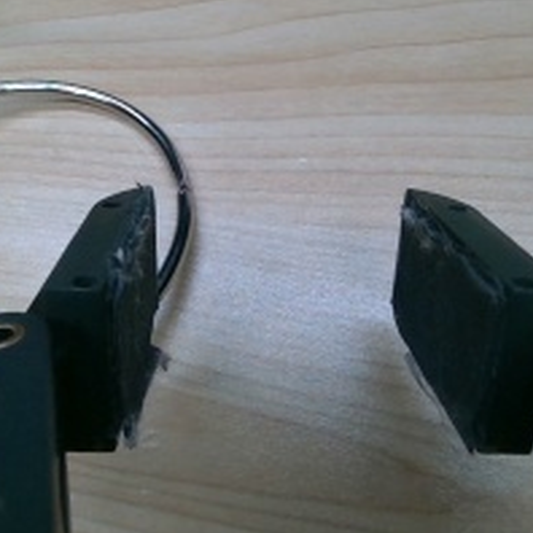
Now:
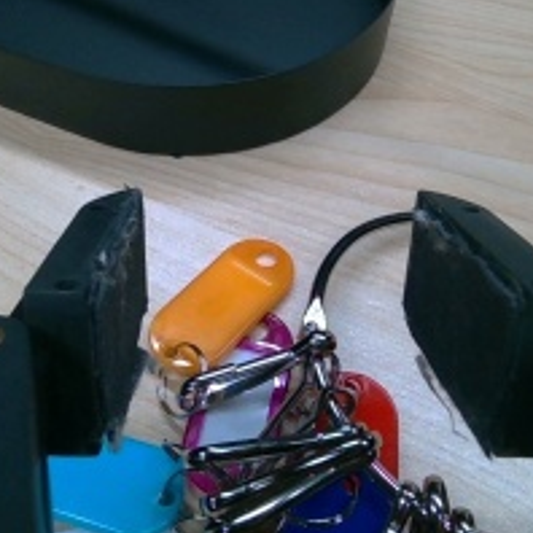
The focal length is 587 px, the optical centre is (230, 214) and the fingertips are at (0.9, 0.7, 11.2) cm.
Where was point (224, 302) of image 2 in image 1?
out of view
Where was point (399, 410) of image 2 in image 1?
out of view
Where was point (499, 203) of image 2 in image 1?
[86, 59]
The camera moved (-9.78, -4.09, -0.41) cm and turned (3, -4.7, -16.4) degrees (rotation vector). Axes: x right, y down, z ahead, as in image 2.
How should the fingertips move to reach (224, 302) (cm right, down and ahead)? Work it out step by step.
Same point in image 1: out of view, so can't triangulate
Estimated depth ≈ 15.4 cm
Right of the camera = (x − centre x) × depth / focal length = (224 − 230) × 15.4 / 587 = -0.2 cm
Down from the camera = (y − centre y) × depth / focal length = (302 − 214) × 15.4 / 587 = 2.3 cm
Offset = (right, down, depth) − fingertips = (-0.2, 2.3, 15.4) − (0.9, 0.7, 11.2) = (-1.1, 1.6, 4.2) cm
Between the fingers? no
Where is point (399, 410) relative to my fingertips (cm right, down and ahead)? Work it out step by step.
Same point in image 1: out of view, so can't triangulate
Estimated depth ≈ 14.2 cm
Right of the camera = (x − centre x) × depth / focal length = (399 − 230) × 14.2 / 587 = 4.1 cm
Down from the camera = (y − centre y) × depth / focal length = (410 − 214) × 14.2 / 587 = 4.7 cm
Offset = (right, down, depth) − fingertips = (4.1, 4.7, 14.2) − (0.9, 0.7, 11.2) = (3.2, 4.0, 3.0) cm
Between the fingers? no
